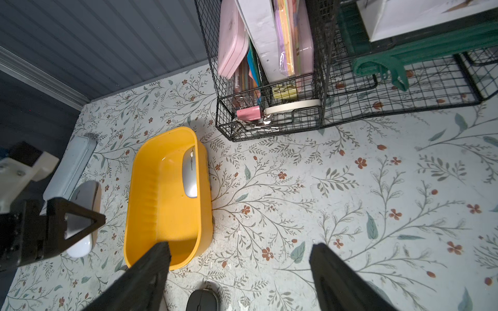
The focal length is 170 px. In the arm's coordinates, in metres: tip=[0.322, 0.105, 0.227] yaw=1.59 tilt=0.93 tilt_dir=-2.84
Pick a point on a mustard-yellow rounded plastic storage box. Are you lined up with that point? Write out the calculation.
Mustard-yellow rounded plastic storage box: pixel (172, 217)
Spot straight below the gripper: (289, 240)
Offset right in the picture ≈ -0.243 m
Offset up in the picture ≈ 0.038 m
Picture right, in the arm's axes = (cos(yaw), sin(yaw)) = (cos(1.59), sin(1.59)) = (-0.019, 1.000)
Picture up, in the arm's axes = (-sin(yaw), cos(yaw)) = (-1.000, -0.019)
Move = offset right × picture right + offset up × picture up = -0.243 × (-0.019, 1.000) + 0.038 × (-1.000, -0.019) = (-0.033, -0.244) m
Goal = tip + move = (0.322, 0.105) + (-0.033, -0.244) = (0.289, -0.139) m
Length of the move = √((-0.033)² + (-0.244)²) = 0.246 m
Lined up (within 0.02 m)? 0.246 ≥ 0.02, so no
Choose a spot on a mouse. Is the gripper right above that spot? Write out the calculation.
Mouse: pixel (189, 172)
Spot straight below the gripper: (289, 240)
Offset right in the picture ≈ -0.191 m
Offset up in the picture ≈ 0.120 m
Picture right, in the arm's axes = (cos(yaw), sin(yaw)) = (cos(1.59), sin(1.59)) = (-0.019, 1.000)
Picture up, in the arm's axes = (-sin(yaw), cos(yaw)) = (-1.000, -0.019)
Move = offset right × picture right + offset up × picture up = -0.191 × (-0.019, 1.000) + 0.120 × (-1.000, -0.019) = (-0.116, -0.193) m
Goal = tip + move = (0.322, 0.105) + (-0.116, -0.193) = (0.206, -0.088) m
Length of the move = √((-0.116)² + (-0.193)²) = 0.225 m
Lined up (within 0.02 m)? 0.225 ≥ 0.02, so no
